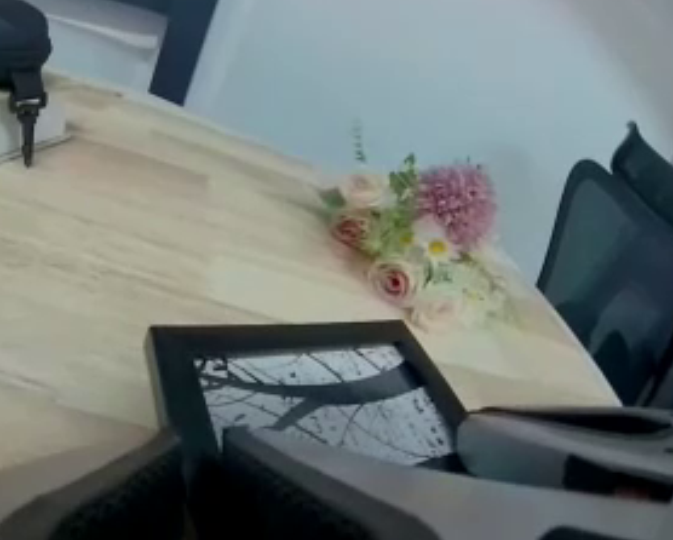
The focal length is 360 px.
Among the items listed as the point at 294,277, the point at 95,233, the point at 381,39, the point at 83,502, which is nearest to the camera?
the point at 83,502

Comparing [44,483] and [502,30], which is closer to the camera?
[44,483]

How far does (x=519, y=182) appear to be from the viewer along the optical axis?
1.074 meters

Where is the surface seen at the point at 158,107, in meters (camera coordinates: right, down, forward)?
(-0.202, -0.200, 0.378)

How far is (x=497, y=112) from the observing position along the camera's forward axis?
928 mm

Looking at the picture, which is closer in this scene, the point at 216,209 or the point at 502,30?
the point at 216,209

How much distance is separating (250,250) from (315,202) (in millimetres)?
143

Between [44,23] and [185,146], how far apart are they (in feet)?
0.588

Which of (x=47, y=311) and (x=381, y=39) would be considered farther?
(x=381, y=39)

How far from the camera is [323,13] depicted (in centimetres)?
68.9

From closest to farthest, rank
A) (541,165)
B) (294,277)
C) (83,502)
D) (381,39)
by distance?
(83,502) → (294,277) → (381,39) → (541,165)

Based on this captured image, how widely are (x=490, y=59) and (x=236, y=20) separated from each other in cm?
60.2

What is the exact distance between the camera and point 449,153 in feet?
3.157

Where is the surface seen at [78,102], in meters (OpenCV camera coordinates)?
(-0.248, -0.175, 0.284)

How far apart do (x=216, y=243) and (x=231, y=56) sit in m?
0.653

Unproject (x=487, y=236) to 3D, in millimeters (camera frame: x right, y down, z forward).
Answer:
(121, -26, 301)

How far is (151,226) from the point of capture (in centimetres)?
19.6

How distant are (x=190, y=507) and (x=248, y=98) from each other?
80.9cm

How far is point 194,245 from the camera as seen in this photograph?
206 millimetres

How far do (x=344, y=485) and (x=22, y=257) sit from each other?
0.161 metres

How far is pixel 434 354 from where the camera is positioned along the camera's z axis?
0.256 m

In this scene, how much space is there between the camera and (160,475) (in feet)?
0.276

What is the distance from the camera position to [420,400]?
17.5 centimetres
